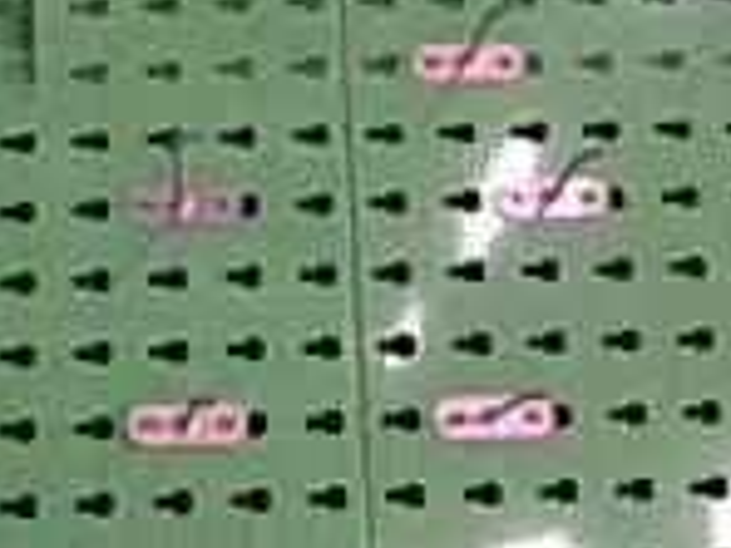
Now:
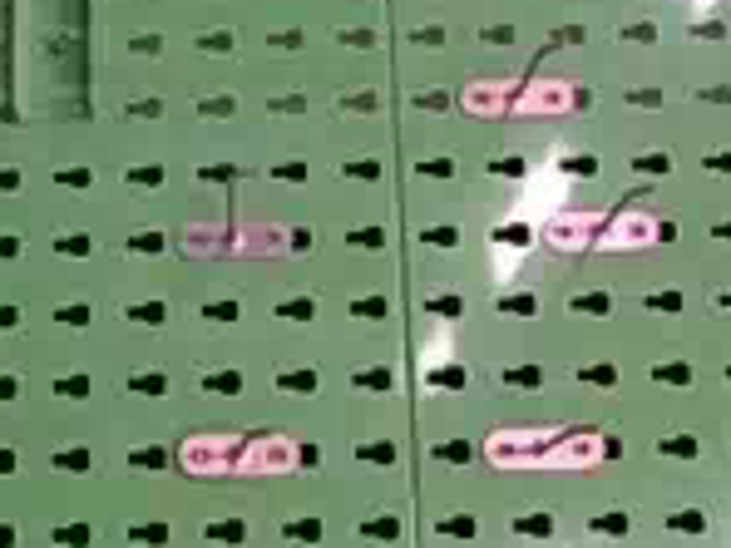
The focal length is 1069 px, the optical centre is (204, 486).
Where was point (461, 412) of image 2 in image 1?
[411, 380]
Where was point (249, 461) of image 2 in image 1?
[197, 431]
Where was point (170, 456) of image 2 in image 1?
[117, 427]
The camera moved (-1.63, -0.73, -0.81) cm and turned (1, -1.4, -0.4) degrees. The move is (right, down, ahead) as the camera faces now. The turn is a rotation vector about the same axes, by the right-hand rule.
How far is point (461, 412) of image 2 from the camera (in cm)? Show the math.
Same point in image 1: (411, 380)
Lens distortion: small
Without the rotation = (411, 380) rotated by (-1, 1.4, 0.4) degrees = (439, 400)
Disparity in x = 439 - 461 = -22 px
Pixels from centre = 439 - 204 = 235 px
Depth = (focal length × move right - pixels from centre × move ahead) / disparity = (1069 × (-1.63) - 235 × (-0.81)) / (-22) = (-1742.47 - (-190.35)) / (-22) = -1552.12 / (-22) = 70.6 cm
